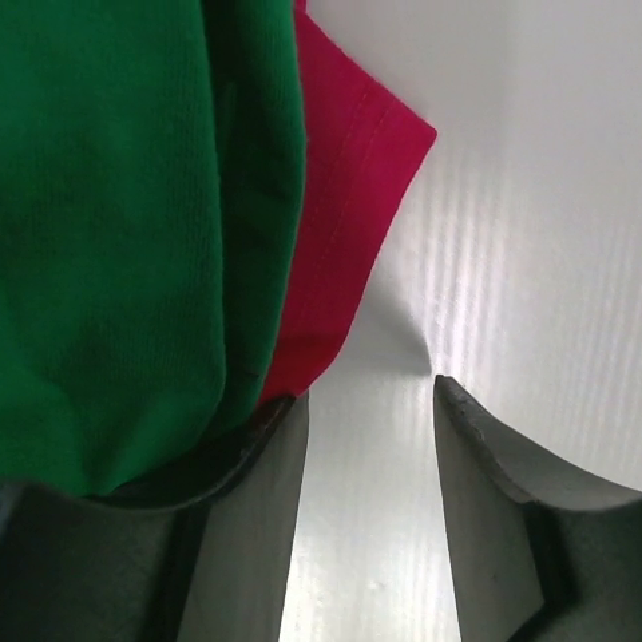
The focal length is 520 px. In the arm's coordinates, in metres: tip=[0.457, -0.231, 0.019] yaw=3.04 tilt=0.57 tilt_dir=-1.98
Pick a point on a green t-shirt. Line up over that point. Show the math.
Green t-shirt: pixel (78, 201)
Going straight down, the gripper lands at: (368, 373)
Gap right in the picture ≈ -0.065 m
Gap up in the picture ≈ 0.053 m
Picture right, in the arm's axes = (cos(yaw), sin(yaw)) = (cos(3.04), sin(3.04)) = (-0.995, 0.101)
Picture up, in the arm's axes = (-sin(yaw), cos(yaw)) = (-0.101, -0.995)
Move = gap right × picture right + gap up × picture up = -0.065 × (-0.995, 0.101) + 0.053 × (-0.101, -0.995) = (0.059, -0.059) m
New position = tip + move = (0.457, -0.231) + (0.059, -0.059) = (0.516, -0.290) m
Length of the move = √(0.059² + (-0.059)²) = 0.083 m
Already lined up (within 0.02 m)? 0.083 ≥ 0.02, so no
